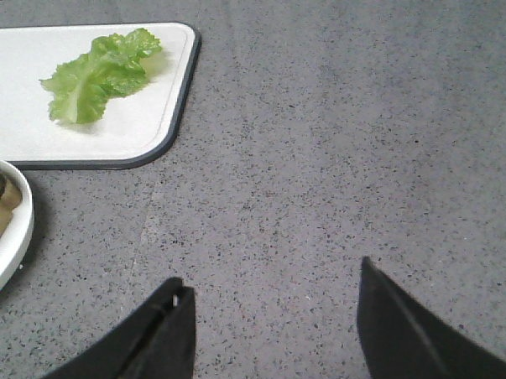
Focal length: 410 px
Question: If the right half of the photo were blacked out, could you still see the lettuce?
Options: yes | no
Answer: yes

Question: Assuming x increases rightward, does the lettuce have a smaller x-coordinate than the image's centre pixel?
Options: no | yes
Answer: yes

